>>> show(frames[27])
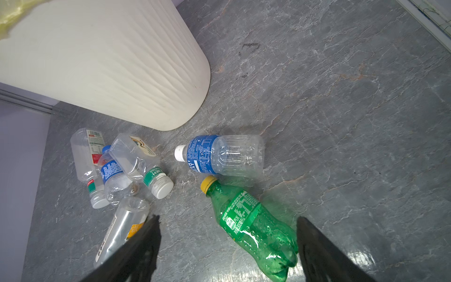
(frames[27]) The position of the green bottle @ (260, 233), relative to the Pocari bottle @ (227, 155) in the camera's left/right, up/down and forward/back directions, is 0.042 meters right, 0.090 meters down and 0.036 meters back.
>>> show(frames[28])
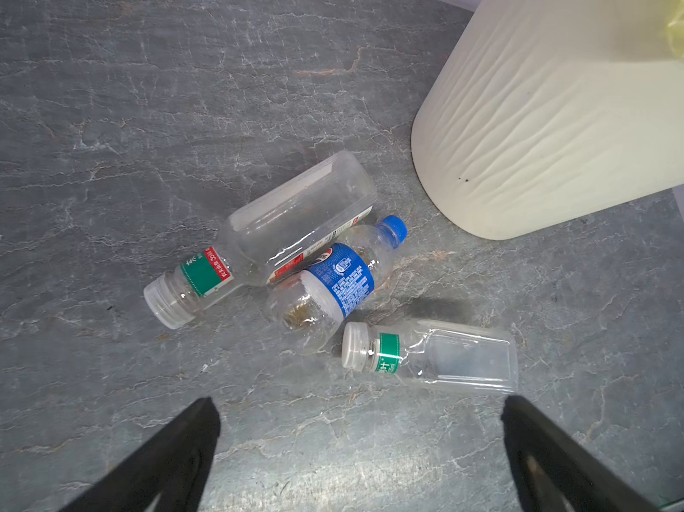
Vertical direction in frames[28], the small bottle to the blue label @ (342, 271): up.
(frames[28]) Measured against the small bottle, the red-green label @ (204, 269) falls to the left in the image.
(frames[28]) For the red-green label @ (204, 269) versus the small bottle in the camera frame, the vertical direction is up.
